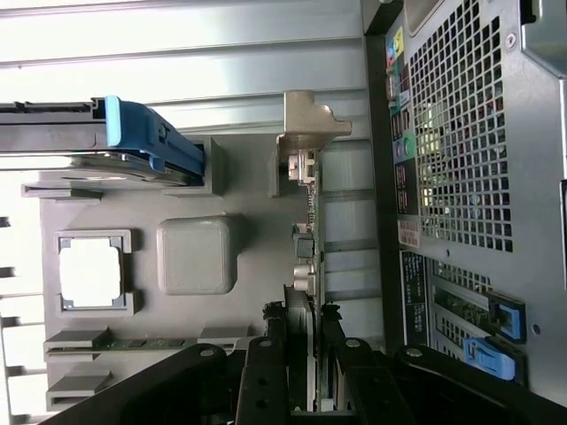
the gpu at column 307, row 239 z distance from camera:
0.15 m
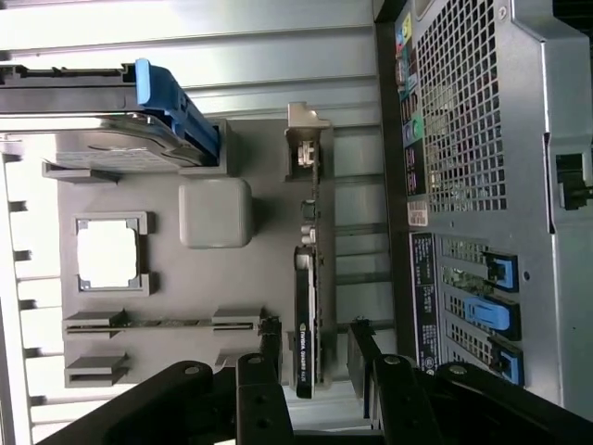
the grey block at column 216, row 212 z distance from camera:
0.15 m
